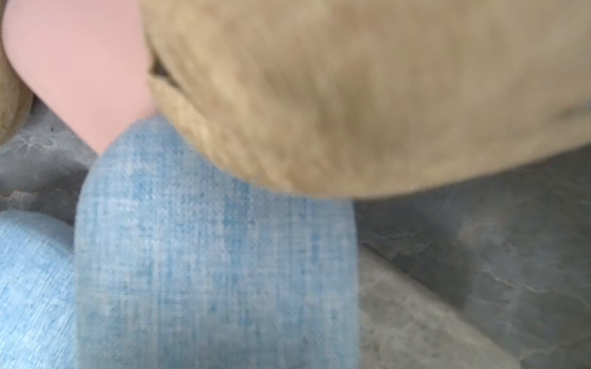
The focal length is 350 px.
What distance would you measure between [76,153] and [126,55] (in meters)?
0.05

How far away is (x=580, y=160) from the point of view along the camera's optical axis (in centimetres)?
13.6

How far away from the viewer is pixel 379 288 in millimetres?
96

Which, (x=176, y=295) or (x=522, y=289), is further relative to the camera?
(x=522, y=289)

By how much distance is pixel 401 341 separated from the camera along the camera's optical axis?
0.319 ft

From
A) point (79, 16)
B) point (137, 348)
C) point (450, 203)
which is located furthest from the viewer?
point (450, 203)

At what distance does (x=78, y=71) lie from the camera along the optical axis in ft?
0.29

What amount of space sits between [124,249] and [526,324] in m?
0.14

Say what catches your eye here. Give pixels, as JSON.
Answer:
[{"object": "tan woven case", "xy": [399, 44]}]

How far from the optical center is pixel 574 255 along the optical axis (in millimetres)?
137

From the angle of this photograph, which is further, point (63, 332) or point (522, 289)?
point (522, 289)

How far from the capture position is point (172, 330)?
0.06 m

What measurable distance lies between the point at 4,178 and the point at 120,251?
9.8 centimetres

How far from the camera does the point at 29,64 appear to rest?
87 millimetres

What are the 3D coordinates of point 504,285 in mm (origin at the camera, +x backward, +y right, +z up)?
(-136, 68, -33)

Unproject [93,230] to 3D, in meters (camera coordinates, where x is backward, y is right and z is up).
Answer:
(-0.059, -0.038, -0.008)

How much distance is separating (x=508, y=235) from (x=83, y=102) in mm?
140

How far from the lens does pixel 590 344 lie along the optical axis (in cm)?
14.0
